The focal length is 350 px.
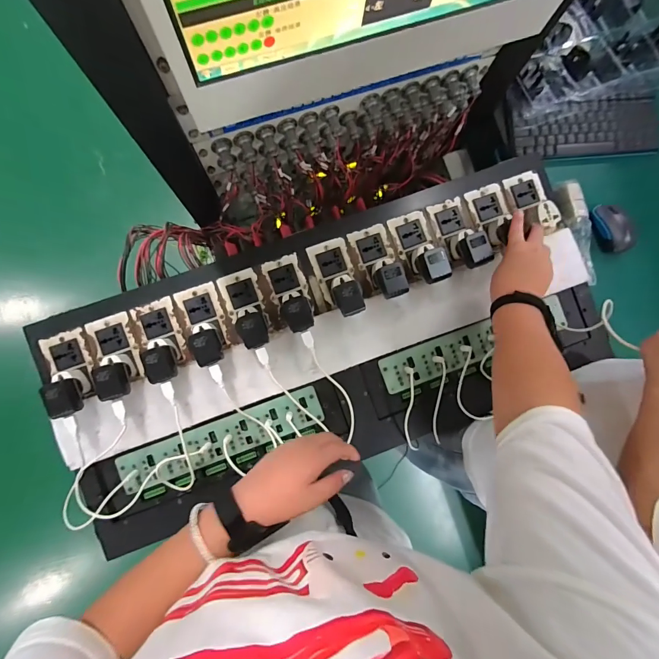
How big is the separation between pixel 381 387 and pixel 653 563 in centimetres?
38.4

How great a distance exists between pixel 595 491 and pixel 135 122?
562 mm

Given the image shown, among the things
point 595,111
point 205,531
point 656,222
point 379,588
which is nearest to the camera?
point 379,588

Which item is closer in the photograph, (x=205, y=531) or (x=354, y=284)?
(x=205, y=531)

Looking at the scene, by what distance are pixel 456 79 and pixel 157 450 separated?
75.2 cm

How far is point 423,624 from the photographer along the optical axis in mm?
234

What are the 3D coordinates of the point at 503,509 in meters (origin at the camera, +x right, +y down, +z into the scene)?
(0.137, 0.141, 0.276)

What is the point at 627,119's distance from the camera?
0.654 meters

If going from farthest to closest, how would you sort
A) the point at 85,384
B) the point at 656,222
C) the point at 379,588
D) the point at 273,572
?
the point at 656,222
the point at 85,384
the point at 273,572
the point at 379,588

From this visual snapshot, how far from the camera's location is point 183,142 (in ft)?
1.575

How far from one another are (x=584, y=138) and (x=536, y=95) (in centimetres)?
12.0

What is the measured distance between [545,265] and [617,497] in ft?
1.086

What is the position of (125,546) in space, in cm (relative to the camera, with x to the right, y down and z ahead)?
(-32.3, 34.4, 55.8)

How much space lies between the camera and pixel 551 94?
0.639 m

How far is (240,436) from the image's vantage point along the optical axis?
559 millimetres

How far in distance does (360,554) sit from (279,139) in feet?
1.827

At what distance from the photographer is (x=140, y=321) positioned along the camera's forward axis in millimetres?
548

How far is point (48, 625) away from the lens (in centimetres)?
28.2

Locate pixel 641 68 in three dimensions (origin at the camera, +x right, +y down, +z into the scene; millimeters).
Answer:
(583, -488, 658)

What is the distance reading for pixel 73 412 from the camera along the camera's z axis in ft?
1.625

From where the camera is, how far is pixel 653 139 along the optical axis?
0.652 meters

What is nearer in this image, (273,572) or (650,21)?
(273,572)

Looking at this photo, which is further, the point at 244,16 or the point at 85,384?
the point at 85,384
